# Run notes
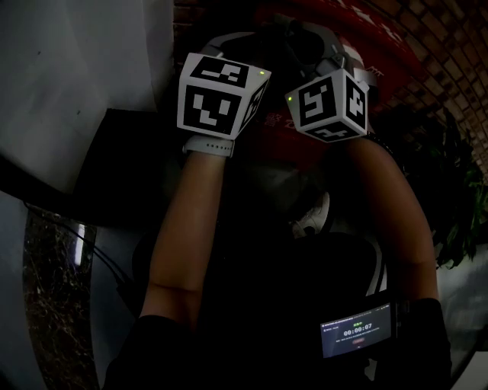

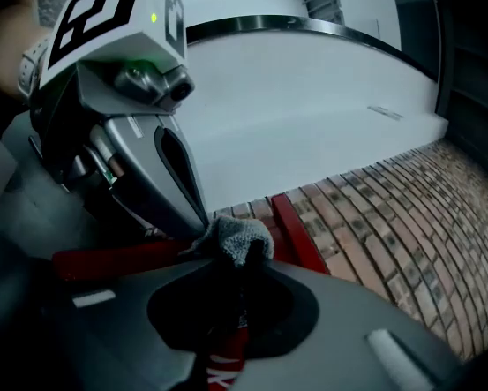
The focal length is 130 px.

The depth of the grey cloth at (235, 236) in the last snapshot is 99 mm.
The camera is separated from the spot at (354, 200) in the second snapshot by 355 mm.
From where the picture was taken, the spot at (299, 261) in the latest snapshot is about 104 mm away.
